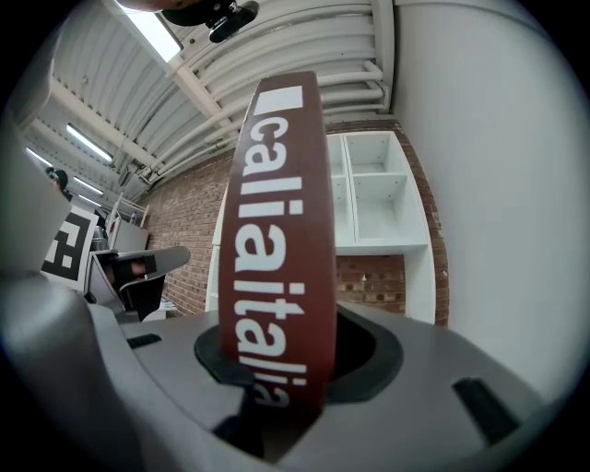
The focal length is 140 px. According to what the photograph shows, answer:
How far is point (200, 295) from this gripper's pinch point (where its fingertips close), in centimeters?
129.2

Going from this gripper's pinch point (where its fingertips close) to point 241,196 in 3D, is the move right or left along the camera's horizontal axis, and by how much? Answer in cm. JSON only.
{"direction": "left", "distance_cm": 1.9}

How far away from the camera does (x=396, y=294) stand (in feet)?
2.055

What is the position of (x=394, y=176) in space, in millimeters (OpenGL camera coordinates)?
(435, 255, -526)

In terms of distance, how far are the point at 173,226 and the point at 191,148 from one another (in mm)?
1030

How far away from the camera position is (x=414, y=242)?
1.379 feet

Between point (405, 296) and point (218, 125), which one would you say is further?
point (218, 125)

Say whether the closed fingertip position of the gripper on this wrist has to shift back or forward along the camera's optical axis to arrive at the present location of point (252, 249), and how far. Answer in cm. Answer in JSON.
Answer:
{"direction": "back", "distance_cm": 5.0}

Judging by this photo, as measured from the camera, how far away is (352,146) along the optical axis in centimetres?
70.9

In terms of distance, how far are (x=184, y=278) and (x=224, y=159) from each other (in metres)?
1.425

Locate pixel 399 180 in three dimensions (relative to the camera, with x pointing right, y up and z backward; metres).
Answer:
(0.475, 0.247, -0.539)

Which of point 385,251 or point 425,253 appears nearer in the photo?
point 425,253

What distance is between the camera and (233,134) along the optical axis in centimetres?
132.5

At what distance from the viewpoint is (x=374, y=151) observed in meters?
0.716

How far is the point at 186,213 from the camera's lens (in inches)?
54.61

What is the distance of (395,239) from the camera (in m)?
0.445

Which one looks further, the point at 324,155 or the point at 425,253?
the point at 425,253

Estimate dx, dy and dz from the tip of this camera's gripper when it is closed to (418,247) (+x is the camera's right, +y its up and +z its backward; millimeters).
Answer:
(487, -3, -338)

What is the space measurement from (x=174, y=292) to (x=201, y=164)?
5.620 ft

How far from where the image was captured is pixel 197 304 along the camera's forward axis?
3.188 feet

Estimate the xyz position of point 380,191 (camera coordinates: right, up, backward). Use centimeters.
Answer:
(42.9, 21.8, -64.3)

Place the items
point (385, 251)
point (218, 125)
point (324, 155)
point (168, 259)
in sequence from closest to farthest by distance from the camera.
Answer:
point (324, 155), point (168, 259), point (385, 251), point (218, 125)

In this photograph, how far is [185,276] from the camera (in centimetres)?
110.5

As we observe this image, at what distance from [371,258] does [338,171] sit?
59.4 centimetres

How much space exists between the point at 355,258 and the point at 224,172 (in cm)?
153.2

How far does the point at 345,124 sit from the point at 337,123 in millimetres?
75

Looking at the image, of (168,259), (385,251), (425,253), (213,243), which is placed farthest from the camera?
(213,243)
